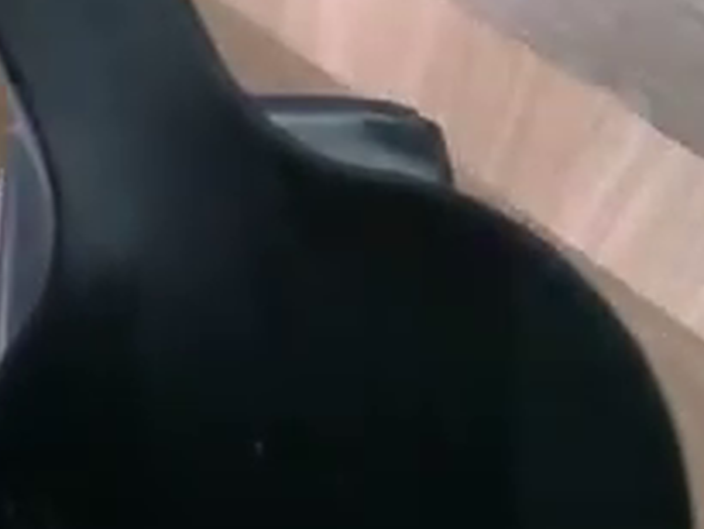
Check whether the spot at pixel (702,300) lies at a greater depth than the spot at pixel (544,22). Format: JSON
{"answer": true}

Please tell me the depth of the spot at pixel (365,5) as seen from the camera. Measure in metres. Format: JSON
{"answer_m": 0.432}

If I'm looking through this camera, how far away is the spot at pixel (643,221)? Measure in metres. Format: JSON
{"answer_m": 0.405}

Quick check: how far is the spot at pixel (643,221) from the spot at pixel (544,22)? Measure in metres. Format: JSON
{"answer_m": 0.265}

